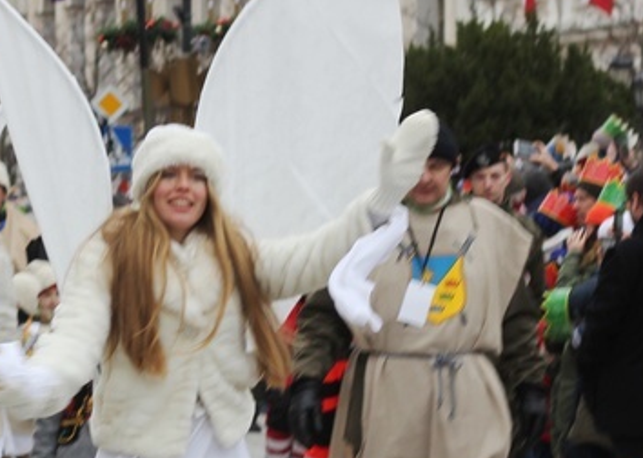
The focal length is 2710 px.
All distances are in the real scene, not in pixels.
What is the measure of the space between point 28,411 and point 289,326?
4442mm

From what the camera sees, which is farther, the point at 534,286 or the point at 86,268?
the point at 534,286

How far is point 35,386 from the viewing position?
599 centimetres

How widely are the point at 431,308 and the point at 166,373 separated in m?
2.22

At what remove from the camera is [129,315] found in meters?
6.69

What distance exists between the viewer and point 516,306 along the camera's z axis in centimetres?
916

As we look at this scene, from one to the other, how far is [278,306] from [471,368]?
1.48 metres

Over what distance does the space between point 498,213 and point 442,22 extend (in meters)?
56.5

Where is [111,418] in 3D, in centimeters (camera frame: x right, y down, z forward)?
(-52, 47, 677)

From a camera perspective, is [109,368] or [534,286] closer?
[109,368]

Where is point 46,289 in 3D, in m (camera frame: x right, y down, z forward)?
(-1.38, 0.31, 13.58)

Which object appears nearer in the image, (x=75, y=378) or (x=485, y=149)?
(x=75, y=378)

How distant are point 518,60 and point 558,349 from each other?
107ft

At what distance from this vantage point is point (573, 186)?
13.8 m

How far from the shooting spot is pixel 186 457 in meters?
6.72

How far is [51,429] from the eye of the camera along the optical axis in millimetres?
9967

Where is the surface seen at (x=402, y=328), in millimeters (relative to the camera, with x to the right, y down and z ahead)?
(263, 322, 8816)

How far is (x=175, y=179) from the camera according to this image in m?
6.81

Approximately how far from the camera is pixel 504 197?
13.2 metres

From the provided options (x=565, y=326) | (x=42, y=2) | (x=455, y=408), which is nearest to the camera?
(x=455, y=408)

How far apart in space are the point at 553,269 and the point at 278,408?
6.11 ft

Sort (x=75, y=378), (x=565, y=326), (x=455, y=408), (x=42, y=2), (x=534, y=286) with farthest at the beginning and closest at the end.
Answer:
1. (x=42, y=2)
2. (x=565, y=326)
3. (x=534, y=286)
4. (x=455, y=408)
5. (x=75, y=378)

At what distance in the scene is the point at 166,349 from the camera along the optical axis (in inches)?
265
